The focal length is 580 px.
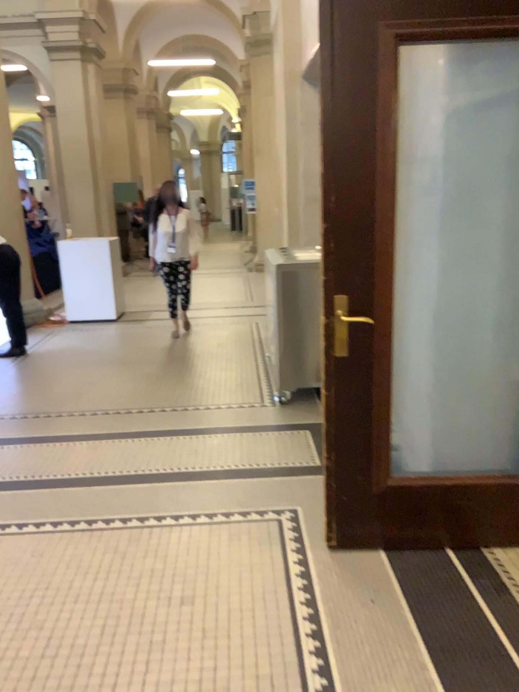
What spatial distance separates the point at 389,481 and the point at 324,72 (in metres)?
1.57

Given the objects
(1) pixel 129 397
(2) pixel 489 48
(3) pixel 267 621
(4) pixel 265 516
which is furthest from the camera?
(1) pixel 129 397

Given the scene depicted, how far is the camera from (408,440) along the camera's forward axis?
9.69 ft

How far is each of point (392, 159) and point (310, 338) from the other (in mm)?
2057

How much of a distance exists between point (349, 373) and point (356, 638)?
3.03 ft

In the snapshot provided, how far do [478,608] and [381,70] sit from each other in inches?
74.4

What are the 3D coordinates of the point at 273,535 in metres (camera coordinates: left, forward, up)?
(-0.06, 2.54, -0.86)

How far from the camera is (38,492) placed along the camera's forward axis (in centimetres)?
296

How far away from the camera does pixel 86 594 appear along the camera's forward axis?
2.19m

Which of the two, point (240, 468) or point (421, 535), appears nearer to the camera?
point (421, 535)

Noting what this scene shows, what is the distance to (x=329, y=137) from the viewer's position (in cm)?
211

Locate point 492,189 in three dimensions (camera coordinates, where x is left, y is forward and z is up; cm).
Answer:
(-93, 231, 59)

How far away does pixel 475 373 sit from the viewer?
2.49 metres

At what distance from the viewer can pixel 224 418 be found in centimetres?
387

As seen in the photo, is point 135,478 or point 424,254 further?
point 135,478

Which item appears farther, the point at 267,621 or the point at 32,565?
the point at 32,565

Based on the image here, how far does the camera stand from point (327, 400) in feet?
7.62

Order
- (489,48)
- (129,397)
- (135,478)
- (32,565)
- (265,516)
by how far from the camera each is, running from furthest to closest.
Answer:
(129,397) → (135,478) → (265,516) → (32,565) → (489,48)

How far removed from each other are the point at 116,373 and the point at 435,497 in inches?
127

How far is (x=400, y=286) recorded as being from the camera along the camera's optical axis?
2799mm

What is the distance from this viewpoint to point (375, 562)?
7.62ft

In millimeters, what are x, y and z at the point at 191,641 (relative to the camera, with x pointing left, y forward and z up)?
(224, 1955, -1019)

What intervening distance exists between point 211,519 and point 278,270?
6.06 ft
